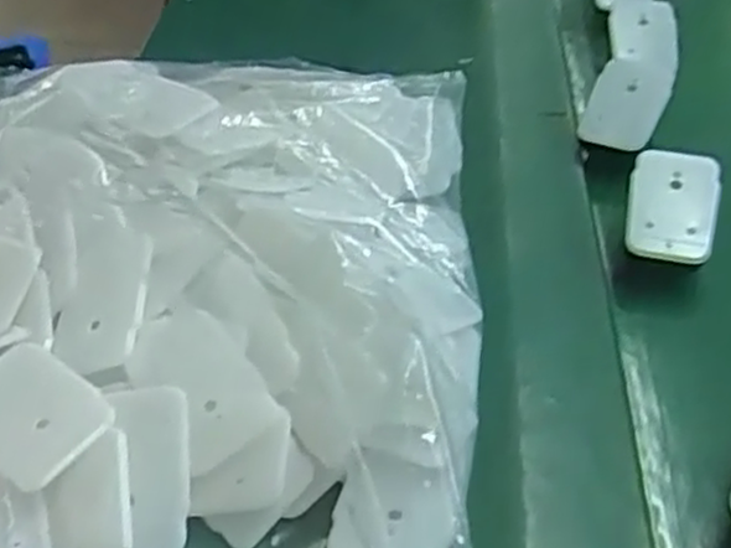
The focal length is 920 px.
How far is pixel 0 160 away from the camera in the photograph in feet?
1.529

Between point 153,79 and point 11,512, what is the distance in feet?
0.776

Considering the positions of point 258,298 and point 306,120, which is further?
point 306,120

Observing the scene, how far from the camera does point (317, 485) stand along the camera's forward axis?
1.142ft

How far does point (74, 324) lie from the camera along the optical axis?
0.394m

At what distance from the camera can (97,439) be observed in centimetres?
34.5

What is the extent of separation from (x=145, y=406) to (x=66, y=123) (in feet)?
0.611

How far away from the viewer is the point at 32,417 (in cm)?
35.5

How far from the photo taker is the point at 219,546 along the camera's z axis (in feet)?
1.141

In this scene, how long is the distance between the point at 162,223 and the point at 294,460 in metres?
0.128

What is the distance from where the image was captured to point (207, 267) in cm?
39.4

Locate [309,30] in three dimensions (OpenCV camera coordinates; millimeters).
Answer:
(-56, -244, 928)

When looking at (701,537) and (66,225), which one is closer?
(701,537)

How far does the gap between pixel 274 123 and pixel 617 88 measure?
20.4cm

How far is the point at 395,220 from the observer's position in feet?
1.412

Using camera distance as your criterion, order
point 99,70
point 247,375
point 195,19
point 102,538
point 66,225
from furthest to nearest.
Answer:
point 195,19 > point 99,70 > point 66,225 > point 247,375 > point 102,538

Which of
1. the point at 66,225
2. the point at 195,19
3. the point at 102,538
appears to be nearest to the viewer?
the point at 102,538

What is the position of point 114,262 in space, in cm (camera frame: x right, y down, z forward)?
(-10.9, -0.5, 40.3)

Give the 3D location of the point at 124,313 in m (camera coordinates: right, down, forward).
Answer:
(-0.101, 0.016, 0.387)

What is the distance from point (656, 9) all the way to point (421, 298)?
0.318 meters

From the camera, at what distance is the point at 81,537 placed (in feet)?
1.083

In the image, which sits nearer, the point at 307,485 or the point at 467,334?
the point at 307,485

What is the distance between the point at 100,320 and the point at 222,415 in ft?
0.235
